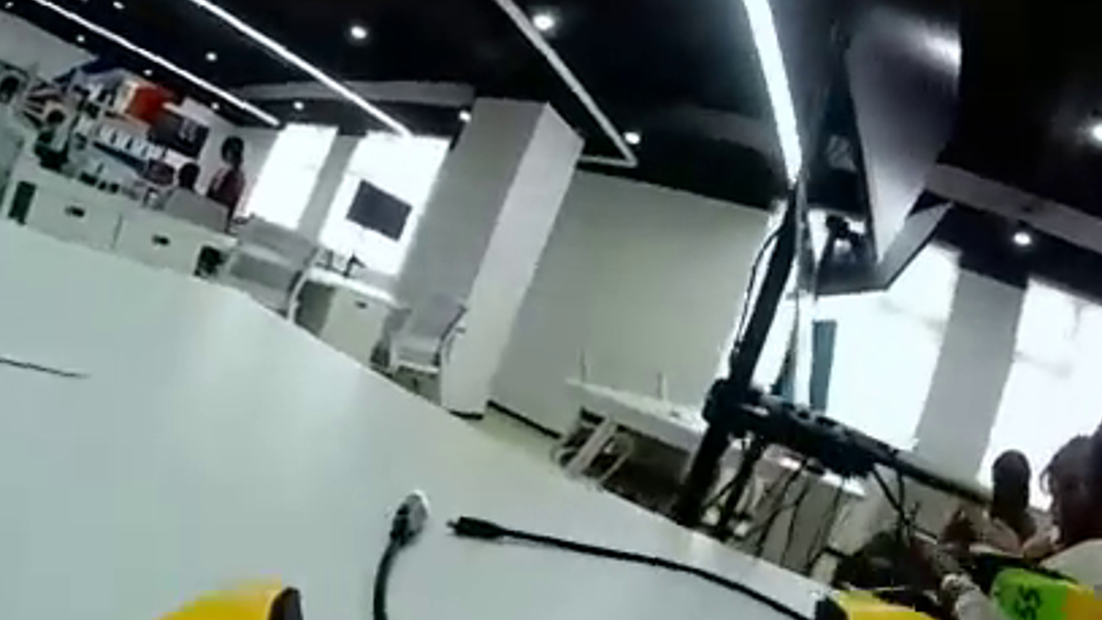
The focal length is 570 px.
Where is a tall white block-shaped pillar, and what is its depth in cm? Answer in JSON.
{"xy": [507, 174], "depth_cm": 426.9}
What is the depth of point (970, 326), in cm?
376.4
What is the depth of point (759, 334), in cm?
71.7
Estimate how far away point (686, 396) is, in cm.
487.5
